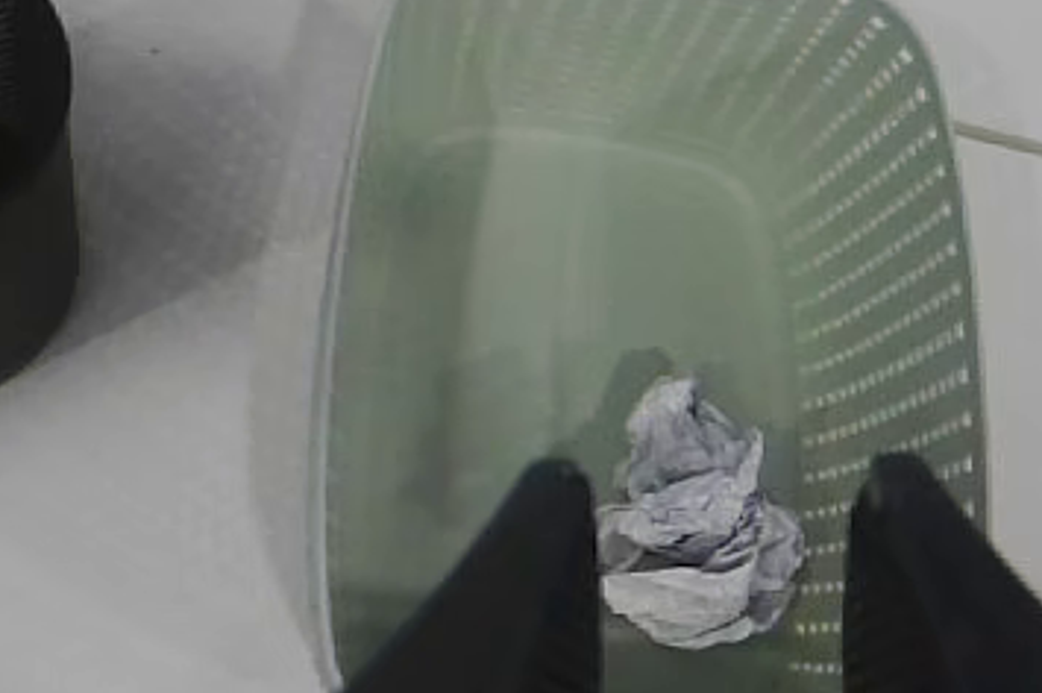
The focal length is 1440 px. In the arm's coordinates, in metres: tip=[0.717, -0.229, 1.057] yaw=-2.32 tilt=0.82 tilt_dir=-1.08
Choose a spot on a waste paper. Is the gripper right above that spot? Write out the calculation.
Waste paper: pixel (694, 550)
Where the gripper would land: (338, 637)
Offset right in the picture: about 0.081 m
Offset up in the picture: about 0.019 m
Picture right, in the arm's axes = (cos(yaw), sin(yaw)) = (cos(-2.32), sin(-2.32)) = (-0.681, -0.732)
Picture up, in the arm's axes = (-sin(yaw), cos(yaw)) = (0.732, -0.681)
Move = offset right * picture right + offset up * picture up = 0.081 * (-0.681, -0.732) + 0.019 * (0.732, -0.681) = (-0.041, -0.072) m
New position = tip + move = (0.717, -0.229) + (-0.041, -0.072) = (0.676, -0.301) m
Distance to move = sqrt((-0.041)^2 + (-0.072)^2) = 0.083 m
Lined up (within 0.02 m)? 0.083 >= 0.02, so no
